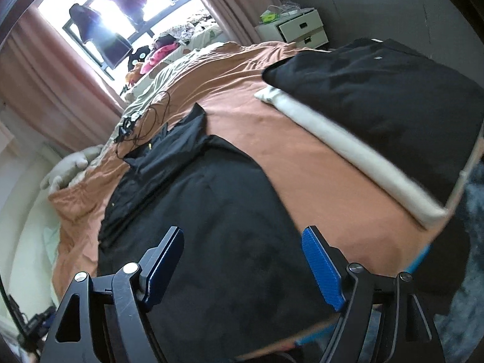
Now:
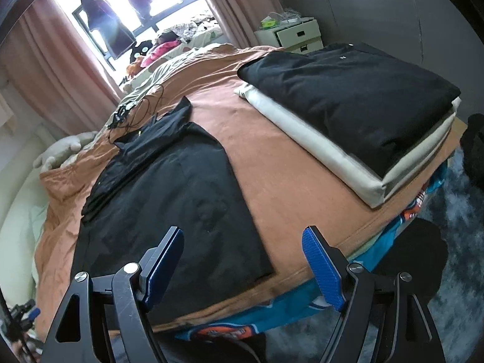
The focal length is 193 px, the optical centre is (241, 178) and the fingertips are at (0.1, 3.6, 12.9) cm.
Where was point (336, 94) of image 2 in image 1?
[397, 110]
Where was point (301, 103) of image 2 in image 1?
[358, 119]
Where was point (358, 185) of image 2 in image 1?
[423, 213]
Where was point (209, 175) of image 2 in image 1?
[248, 201]
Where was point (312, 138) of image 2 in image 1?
[369, 159]
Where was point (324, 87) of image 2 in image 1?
[383, 101]
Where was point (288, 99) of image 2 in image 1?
[340, 112]
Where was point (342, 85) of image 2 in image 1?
[399, 97]
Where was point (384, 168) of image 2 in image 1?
[447, 194]
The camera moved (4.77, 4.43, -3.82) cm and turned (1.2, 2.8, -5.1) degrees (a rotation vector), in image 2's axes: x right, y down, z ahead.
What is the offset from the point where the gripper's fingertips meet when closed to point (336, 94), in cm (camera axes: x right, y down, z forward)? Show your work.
Same point in image 1: (397, 110)
Lens distortion: too large to triangulate
Estimated depth ≈ 17.9 cm
Right of the camera ≈ 10.4 cm
Down from the camera ≈ -9.2 cm
Offset = (right, down, depth) − fingertips = (10.4, -9.2, 17.9) − (0.1, 3.6, 12.9) = (10.3, -12.8, 5.0) cm
Between the fingers? no
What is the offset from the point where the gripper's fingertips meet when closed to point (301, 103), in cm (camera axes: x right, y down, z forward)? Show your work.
Same point in image 1: (358, 119)
Lens distortion: too large to triangulate
Estimated depth ≈ 21.1 cm
Right of the camera ≈ 7.2 cm
Down from the camera ≈ -8.9 cm
Offset = (right, down, depth) − fingertips = (7.2, -8.9, 21.1) − (0.1, 3.6, 12.9) = (7.1, -12.5, 8.2) cm
Between the fingers? no
